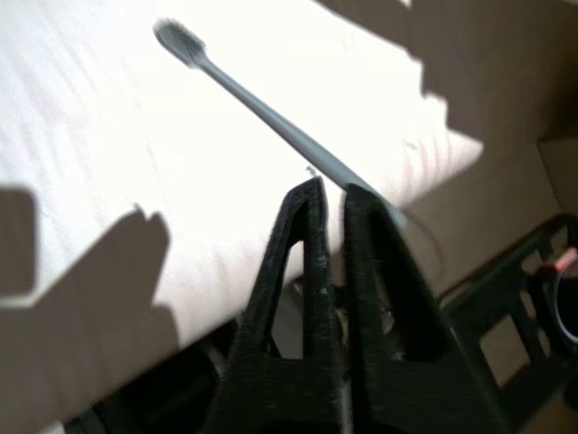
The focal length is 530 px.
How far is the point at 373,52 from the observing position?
0.327 meters

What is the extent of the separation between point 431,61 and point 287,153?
127 mm

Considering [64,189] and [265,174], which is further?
[265,174]

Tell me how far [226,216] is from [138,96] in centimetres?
7.4

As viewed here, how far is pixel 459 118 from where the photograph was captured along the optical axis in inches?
14.32

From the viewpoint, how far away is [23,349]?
0.777 ft

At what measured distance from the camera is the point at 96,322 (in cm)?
25.1

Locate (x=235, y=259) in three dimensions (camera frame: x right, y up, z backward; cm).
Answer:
(-2.8, -2.3, -28.5)

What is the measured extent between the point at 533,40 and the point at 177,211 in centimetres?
156.4

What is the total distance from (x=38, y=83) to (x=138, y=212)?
0.073 metres

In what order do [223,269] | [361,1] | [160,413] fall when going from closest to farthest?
[223,269], [361,1], [160,413]

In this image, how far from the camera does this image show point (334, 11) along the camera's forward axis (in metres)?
0.314

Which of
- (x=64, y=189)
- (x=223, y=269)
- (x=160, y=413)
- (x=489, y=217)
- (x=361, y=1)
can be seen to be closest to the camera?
(x=64, y=189)

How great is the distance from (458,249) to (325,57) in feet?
4.012

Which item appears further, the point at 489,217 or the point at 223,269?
the point at 489,217

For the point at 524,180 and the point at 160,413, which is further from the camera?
the point at 524,180

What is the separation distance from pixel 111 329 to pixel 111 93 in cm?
11.2

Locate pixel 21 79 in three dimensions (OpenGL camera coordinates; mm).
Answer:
(-118, 61, -235)

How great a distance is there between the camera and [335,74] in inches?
12.35

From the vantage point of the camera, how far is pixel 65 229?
0.802ft

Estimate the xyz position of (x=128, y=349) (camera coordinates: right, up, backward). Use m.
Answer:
(-0.078, -0.065, -0.260)

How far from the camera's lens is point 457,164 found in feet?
1.200

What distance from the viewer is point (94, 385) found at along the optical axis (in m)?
0.253
